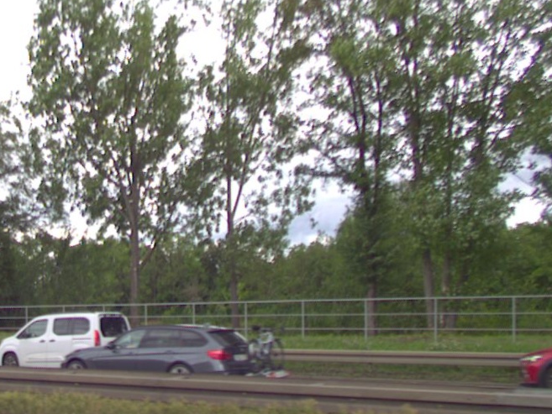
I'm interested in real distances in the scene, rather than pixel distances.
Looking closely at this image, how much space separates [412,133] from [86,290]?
2009cm

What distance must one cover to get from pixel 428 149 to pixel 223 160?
1138cm

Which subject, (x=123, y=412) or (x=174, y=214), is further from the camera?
(x=174, y=214)

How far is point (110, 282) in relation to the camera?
44.4 meters

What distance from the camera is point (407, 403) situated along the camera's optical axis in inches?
361

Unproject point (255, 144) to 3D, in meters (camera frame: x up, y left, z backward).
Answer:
(2.43, 0.89, -34.63)

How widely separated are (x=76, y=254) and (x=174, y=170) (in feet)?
40.0

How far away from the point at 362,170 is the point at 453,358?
1112 cm

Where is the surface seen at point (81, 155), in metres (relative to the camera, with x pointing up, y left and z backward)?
(2.11, 7.66, -33.30)

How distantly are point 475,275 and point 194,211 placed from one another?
36.1 feet

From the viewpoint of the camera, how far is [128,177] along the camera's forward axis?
37.4 m

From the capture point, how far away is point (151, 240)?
120 ft

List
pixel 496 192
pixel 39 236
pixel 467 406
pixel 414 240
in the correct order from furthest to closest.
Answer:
1. pixel 39 236
2. pixel 414 240
3. pixel 496 192
4. pixel 467 406

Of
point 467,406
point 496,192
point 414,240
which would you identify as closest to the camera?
point 467,406

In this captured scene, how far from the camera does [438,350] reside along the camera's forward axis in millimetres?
23817

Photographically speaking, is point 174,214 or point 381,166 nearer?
point 381,166

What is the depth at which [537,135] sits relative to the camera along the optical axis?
28.2 metres

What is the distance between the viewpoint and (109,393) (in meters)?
10.9

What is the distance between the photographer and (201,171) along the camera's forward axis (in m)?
35.5

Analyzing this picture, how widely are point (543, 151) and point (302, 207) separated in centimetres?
855

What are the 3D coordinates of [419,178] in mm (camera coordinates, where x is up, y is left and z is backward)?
(858, -4605, -30696)

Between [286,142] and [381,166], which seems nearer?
[381,166]

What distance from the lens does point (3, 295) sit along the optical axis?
41.1 meters
